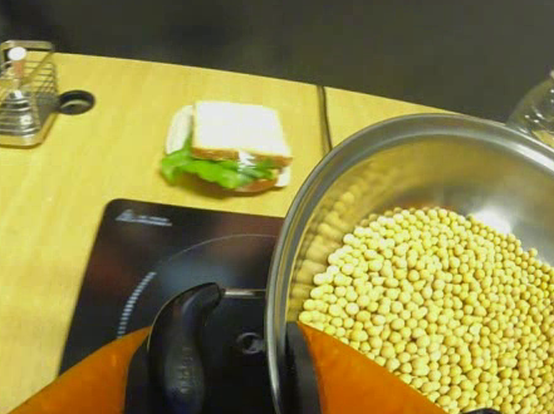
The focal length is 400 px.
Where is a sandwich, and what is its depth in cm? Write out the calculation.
Position in the image: (225, 134)
Opposite edges: (166, 141), (290, 152)
Apparent span = √((290 − 166)² + (152 − 141)²) = 124 px
True span ≈ 14.1 cm
Depth = focal length × true span ÷ apparent span = 400 × 14.1 ÷ 124 = 45.5 cm
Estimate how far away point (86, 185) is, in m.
0.40
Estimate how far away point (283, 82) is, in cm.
62.6
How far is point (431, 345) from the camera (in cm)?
17.2
